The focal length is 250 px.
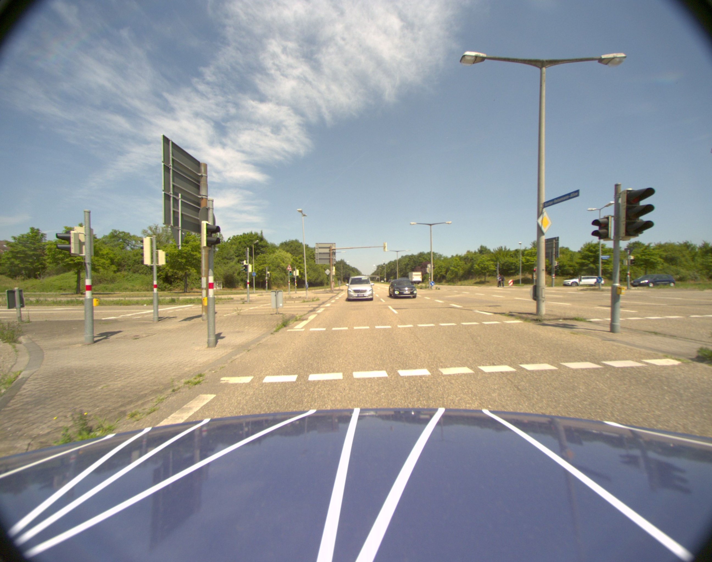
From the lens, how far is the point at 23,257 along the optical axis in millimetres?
41132

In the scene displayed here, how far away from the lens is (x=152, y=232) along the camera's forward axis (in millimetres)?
46561

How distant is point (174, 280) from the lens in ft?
125

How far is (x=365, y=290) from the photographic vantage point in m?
19.1

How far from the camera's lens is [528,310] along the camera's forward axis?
1164cm

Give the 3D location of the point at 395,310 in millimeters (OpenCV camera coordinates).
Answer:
(1990, 1400, 12934)

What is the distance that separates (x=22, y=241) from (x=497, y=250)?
91438mm

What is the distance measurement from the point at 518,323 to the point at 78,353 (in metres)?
12.8

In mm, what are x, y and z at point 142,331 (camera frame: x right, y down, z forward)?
(-7637, 1708, 8869)

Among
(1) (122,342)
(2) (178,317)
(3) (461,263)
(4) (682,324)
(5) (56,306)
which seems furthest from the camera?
(3) (461,263)

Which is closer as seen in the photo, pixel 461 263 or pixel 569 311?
pixel 569 311

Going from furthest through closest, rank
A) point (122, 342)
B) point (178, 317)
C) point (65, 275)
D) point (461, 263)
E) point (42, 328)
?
1. point (461, 263)
2. point (65, 275)
3. point (178, 317)
4. point (42, 328)
5. point (122, 342)

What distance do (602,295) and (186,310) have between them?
28477 millimetres

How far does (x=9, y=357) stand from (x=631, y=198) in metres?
15.6

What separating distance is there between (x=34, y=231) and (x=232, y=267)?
115 ft

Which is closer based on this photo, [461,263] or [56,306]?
[56,306]

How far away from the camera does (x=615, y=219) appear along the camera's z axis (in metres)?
6.20

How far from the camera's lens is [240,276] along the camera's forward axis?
146ft

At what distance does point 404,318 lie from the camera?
1042cm

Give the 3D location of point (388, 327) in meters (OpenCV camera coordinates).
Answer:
(1.03, 1.49, 8.48)

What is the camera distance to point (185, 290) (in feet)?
109

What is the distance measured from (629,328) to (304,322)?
1065cm

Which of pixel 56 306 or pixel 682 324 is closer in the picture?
pixel 682 324
